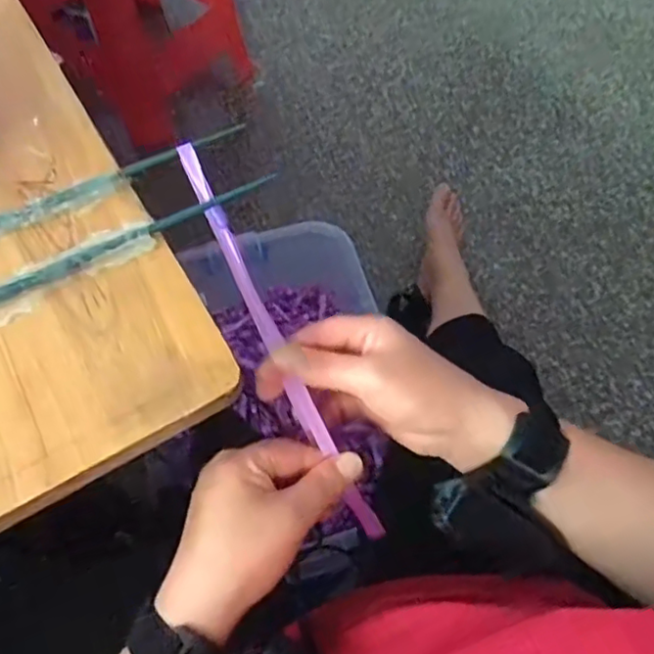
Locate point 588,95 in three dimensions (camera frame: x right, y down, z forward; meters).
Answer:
(0.620, -0.549, 1.445)

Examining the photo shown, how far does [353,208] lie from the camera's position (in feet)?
4.22

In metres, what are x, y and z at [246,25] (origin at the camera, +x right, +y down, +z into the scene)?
(-0.203, -0.758, 1.535)

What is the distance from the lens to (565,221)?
4.112ft

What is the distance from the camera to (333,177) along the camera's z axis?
52.22 inches

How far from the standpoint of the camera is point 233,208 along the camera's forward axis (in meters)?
1.24

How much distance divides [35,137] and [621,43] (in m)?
1.60

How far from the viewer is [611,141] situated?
1.37 meters

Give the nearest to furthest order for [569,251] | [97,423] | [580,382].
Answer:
1. [97,423]
2. [580,382]
3. [569,251]

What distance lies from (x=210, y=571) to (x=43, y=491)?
91 millimetres

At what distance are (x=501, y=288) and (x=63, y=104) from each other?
0.95m

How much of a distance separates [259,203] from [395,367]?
97.5 centimetres

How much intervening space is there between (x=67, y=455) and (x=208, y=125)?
1.21m

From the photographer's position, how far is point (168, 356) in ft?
1.08

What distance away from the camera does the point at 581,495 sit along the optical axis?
0.36 m

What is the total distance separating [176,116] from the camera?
4.587 feet

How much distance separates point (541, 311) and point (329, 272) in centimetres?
48.7

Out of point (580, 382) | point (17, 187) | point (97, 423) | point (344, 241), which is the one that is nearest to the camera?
point (97, 423)

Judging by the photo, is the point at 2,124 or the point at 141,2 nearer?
the point at 2,124

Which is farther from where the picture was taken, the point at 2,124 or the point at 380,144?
the point at 380,144

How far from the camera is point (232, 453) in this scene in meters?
0.35

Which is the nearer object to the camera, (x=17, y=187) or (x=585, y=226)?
(x=17, y=187)

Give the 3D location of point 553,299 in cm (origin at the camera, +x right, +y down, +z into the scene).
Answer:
(43.4, -5.3, 116.7)
